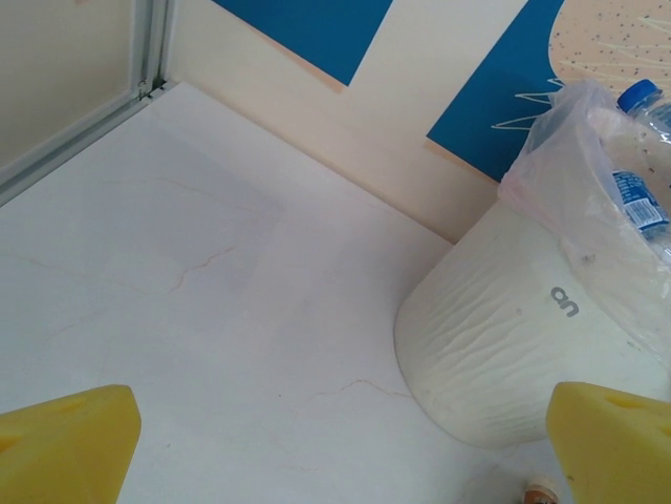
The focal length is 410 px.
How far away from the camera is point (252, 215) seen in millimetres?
518

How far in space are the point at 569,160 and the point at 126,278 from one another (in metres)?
0.402

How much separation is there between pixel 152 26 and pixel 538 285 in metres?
0.569

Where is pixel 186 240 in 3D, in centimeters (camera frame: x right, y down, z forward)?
(-16.7, -1.2, 45.8)

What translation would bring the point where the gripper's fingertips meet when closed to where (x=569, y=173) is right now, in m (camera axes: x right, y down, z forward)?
(0.163, -0.089, 0.195)

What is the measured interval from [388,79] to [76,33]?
364 millimetres

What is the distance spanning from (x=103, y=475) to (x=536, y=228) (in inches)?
12.43

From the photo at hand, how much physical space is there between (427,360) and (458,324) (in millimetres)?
67

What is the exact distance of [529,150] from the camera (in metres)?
0.352

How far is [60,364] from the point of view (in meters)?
0.342

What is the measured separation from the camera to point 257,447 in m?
0.370

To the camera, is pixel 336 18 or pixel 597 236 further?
pixel 336 18

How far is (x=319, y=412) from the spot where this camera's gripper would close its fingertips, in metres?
0.344

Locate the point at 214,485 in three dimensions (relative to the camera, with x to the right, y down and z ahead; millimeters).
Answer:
(-101, 195, 340)

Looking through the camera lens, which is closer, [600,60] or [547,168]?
[547,168]

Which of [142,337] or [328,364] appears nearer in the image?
[142,337]

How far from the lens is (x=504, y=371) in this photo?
359 millimetres

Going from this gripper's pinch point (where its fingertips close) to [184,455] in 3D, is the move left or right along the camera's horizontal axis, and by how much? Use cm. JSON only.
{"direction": "left", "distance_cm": 12.9}

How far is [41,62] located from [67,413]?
499mm

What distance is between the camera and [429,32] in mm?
471

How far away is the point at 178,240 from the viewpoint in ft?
1.491

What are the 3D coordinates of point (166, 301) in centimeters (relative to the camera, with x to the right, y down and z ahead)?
(-17.0, 5.0, 41.1)

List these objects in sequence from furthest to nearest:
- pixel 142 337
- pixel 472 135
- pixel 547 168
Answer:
1. pixel 472 135
2. pixel 142 337
3. pixel 547 168

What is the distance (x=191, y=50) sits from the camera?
1.906 ft

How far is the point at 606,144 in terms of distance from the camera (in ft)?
1.349

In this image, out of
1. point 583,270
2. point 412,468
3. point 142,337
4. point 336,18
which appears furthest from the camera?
point 336,18

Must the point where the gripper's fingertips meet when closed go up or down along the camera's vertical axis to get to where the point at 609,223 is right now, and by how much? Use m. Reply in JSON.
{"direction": "up", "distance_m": 0.053}
